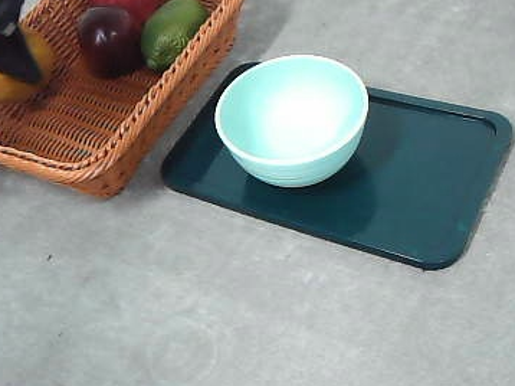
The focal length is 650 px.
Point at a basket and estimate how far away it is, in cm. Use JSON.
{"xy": [92, 118], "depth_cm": 60.7}
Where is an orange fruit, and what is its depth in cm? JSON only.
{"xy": [0, 79], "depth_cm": 56.4}
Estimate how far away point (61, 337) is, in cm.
48.5
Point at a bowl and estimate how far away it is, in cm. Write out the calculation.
Location: (291, 118)
Endpoints: (235, 161), (358, 75)
Span in pixels = √((358 − 235)² + (161 − 75)²) = 150 px
Physical span ≈ 12.1 cm
Depth = focal length × physical span ÷ span in pixels = 650 × 12.1 ÷ 150 = 52.4 cm
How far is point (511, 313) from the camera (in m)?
0.445
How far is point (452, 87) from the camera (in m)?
0.575
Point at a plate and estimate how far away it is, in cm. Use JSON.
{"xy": [422, 176], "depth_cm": 51.9}
